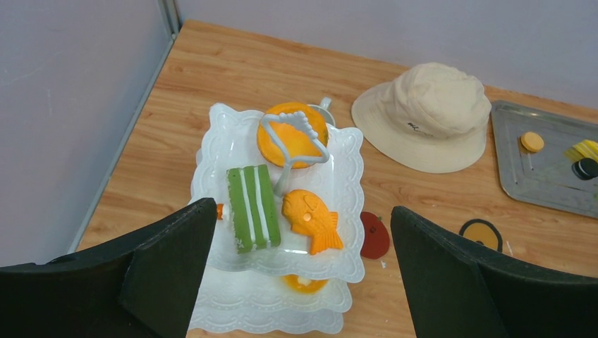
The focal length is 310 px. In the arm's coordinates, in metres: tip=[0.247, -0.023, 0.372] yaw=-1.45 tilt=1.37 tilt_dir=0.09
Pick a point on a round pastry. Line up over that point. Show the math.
Round pastry: pixel (297, 144)
Going straight down, the gripper lands at: (284, 258)
Offset right in the picture ≈ 0.004 m
Offset up in the picture ≈ 0.086 m
Picture right, in the arm's axes = (cos(yaw), sin(yaw)) = (cos(-1.45), sin(-1.45)) = (0.121, -0.993)
Picture up, in the arm's axes = (-sin(yaw), cos(yaw)) = (0.993, 0.121)
Move = offset right × picture right + offset up × picture up = 0.004 × (0.121, -0.993) + 0.086 × (0.993, 0.121) = (0.086, 0.006) m
Target = tip + move = (0.247, -0.023) + (0.086, 0.006) = (0.333, -0.017) m
Distance to move = √(0.086² + 0.006²) = 0.086 m
Lined up before the move (within 0.02 m)? 0.086 ≥ 0.02, so no
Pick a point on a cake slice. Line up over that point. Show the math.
Cake slice: pixel (254, 215)
Going straight down, the gripper lands at: (284, 258)
Offset right in the picture ≈ -0.026 m
Offset up in the picture ≈ 0.025 m
Picture right, in the arm's axes = (cos(yaw), sin(yaw)) = (cos(-1.45), sin(-1.45)) = (0.121, -0.993)
Picture up, in the arm's axes = (-sin(yaw), cos(yaw)) = (0.993, 0.121)
Move = offset right × picture right + offset up × picture up = -0.026 × (0.121, -0.993) + 0.025 × (0.993, 0.121) = (0.022, 0.029) m
Target = tip + move = (0.247, -0.023) + (0.022, 0.029) = (0.269, 0.006) m
Distance to move = √(0.022² + 0.029²) = 0.036 m
Lined up before the move (within 0.02 m)? 0.036 ≥ 0.02, so no
